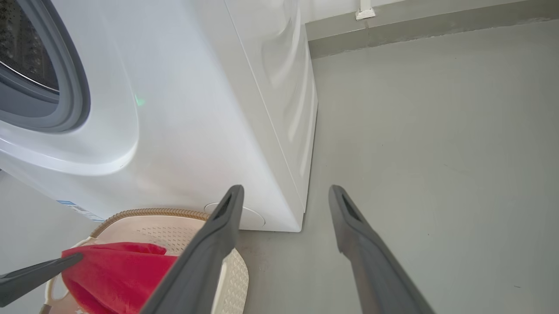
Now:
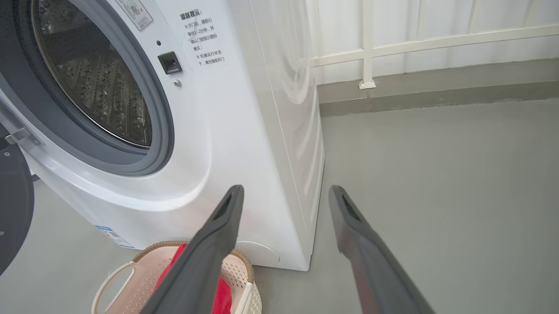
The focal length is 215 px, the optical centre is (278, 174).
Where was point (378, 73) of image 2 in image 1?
[378, 4]
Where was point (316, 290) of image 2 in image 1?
[311, 252]
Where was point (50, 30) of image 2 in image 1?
out of view
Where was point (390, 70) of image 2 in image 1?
out of view
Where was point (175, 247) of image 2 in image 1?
[140, 217]
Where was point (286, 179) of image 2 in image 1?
[252, 109]
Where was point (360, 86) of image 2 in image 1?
[357, 16]
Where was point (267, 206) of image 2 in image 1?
[231, 152]
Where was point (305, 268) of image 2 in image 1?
[298, 229]
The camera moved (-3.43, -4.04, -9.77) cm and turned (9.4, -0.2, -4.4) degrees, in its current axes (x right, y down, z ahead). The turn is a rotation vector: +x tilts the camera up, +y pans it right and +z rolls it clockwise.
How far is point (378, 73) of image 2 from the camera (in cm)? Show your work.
Same point in image 1: (378, 4)
Lens distortion: too large to triangulate
Estimated depth ≈ 111.1 cm
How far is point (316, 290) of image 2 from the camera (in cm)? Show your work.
Same point in image 1: (311, 252)
Lens distortion: small
Without the rotation = (311, 252) rotated by (-9.4, 0.2, 4.4) degrees = (306, 297)
Shift in x = 306 − 316 = -10 px
Pixels from centre = 306 − 278 = 28 px
Depth = (focal length × move right − pixels from centre × move ahead) ÷ shift = (215 × (-3.43) − 28 × (-9.77)) ÷ (-10) = (-737.45 − (-273.56)) ÷ (-10) = -463.89 ÷ (-10) = 46.4 cm
